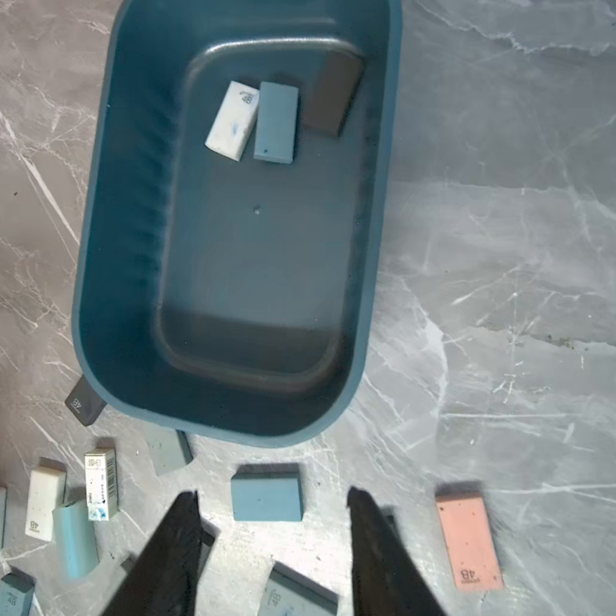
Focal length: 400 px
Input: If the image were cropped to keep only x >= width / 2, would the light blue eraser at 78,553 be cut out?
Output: yes
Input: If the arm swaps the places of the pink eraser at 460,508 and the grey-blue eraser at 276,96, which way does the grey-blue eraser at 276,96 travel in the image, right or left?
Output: right
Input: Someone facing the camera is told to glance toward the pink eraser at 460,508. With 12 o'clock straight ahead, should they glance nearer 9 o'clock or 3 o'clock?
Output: 9 o'clock
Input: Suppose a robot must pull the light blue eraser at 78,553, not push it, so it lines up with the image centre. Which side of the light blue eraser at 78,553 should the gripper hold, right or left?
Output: right
